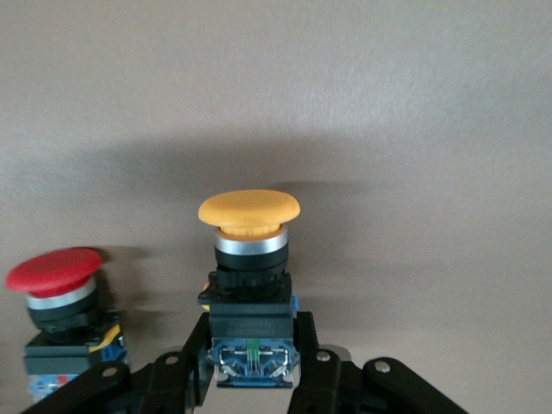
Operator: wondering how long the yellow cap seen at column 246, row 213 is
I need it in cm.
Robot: Around 4.1 centimetres long.
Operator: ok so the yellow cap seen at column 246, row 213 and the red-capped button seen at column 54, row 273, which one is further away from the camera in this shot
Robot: The red-capped button, by depth.
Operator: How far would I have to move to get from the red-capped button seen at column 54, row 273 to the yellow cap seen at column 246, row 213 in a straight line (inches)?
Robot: The distance is about 3.8 inches.
